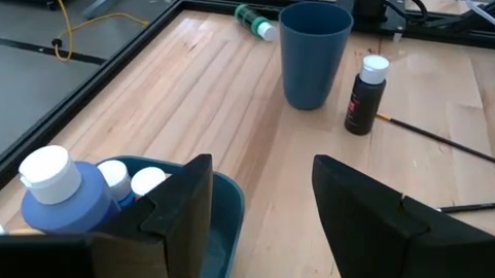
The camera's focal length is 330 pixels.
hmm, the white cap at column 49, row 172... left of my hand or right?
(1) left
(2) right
1
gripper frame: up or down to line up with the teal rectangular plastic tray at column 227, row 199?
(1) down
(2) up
1
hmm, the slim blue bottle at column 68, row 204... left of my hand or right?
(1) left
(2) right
1
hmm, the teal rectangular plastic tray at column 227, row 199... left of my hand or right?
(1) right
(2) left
2
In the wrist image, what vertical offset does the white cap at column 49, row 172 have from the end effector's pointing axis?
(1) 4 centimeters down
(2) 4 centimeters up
1
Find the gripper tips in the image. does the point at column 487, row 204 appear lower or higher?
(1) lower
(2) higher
1
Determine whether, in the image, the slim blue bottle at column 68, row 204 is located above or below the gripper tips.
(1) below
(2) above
1
